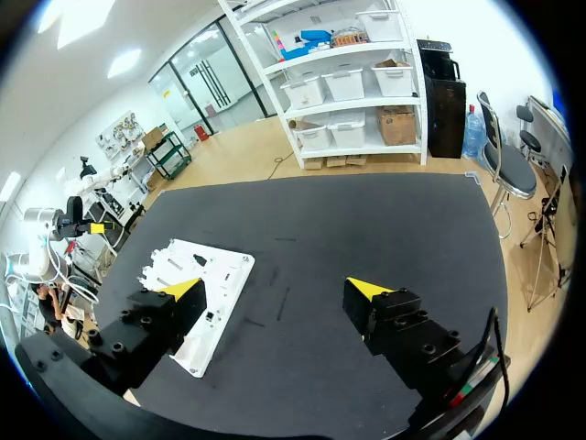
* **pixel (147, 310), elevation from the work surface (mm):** 231
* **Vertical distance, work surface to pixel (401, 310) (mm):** 188
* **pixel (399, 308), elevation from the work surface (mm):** 189
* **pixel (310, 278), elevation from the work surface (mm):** 0
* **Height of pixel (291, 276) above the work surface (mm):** 0
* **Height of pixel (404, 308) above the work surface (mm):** 188
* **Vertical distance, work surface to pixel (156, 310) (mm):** 228
